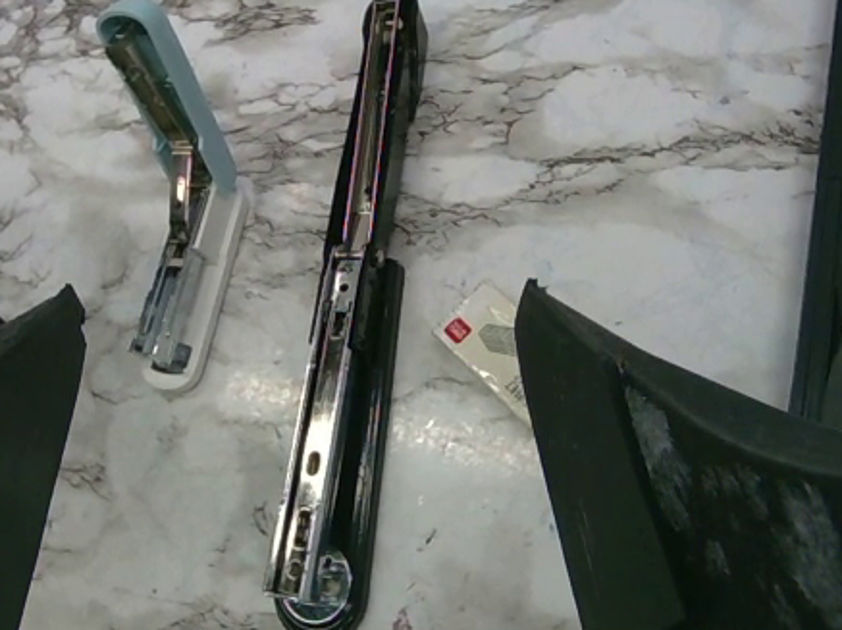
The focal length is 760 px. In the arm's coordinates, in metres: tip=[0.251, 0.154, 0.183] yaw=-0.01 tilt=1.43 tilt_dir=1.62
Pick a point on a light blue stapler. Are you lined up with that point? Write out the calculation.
Light blue stapler: pixel (210, 203)
Spot straight below the gripper: (485, 484)
Gap right in the picture ≈ -0.108 m
Gap up in the picture ≈ 0.133 m
Picture right, in the arm's axes = (cos(yaw), sin(yaw)) = (cos(-0.01), sin(-0.01)) = (1.000, -0.010)
Picture up, in the arm's axes = (-sin(yaw), cos(yaw)) = (0.010, 1.000)
Move = gap right * picture right + gap up * picture up = -0.108 * (1.000, -0.010) + 0.133 * (0.010, 1.000) = (-0.107, 0.134) m
Target = tip + move = (0.251, 0.154) + (-0.107, 0.134) = (0.144, 0.288) m
Length of the move = sqrt((-0.107)^2 + 0.134^2) = 0.171 m
Lined up (within 0.02 m)? 0.171 >= 0.02, so no
